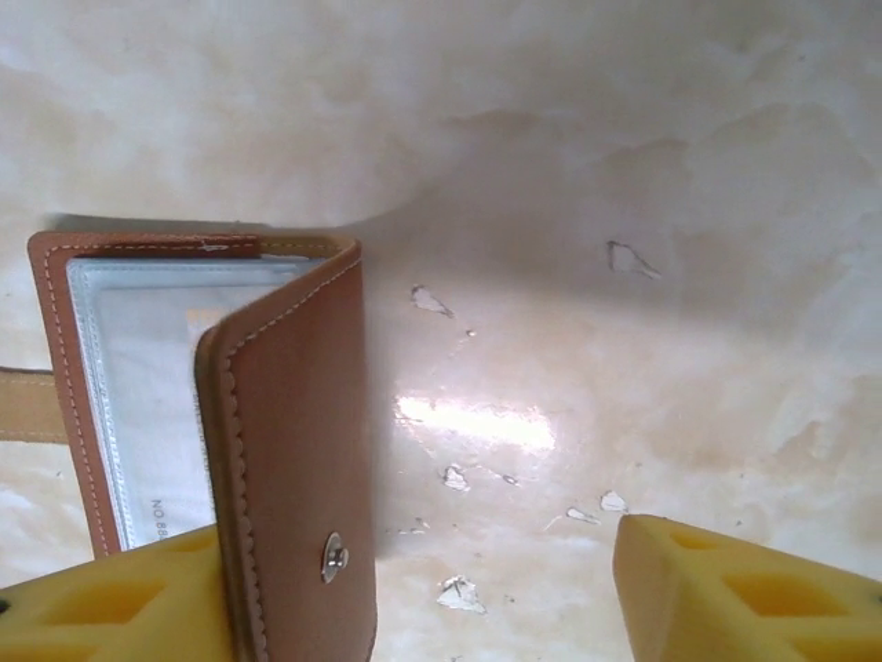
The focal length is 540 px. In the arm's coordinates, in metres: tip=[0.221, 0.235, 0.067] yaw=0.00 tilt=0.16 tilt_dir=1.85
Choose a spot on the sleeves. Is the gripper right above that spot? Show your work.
Sleeves: at (138, 373)
Where the gripper would land: (452, 399)
Offset right in the picture ≈ -0.080 m
Offset up in the picture ≈ 0.012 m
Picture right, in the arm's axes = (cos(yaw), sin(yaw)) = (cos(0.00), sin(0.00)) = (1.000, 0.000)
Picture up, in the arm's axes = (-sin(yaw), cos(yaw)) = (0.000, 1.000)
Move = offset right × picture right + offset up × picture up = -0.080 × (1.000, 0.000) + 0.012 × (0.000, 1.000) = (-0.080, 0.012) m
Target = tip + move = (0.221, 0.235) + (-0.080, 0.012) = (0.141, 0.247) m
Length of the move = √((-0.080)² + 0.012²) = 0.081 m
Lined up (within 0.02 m)? 0.081 ≥ 0.02, so no
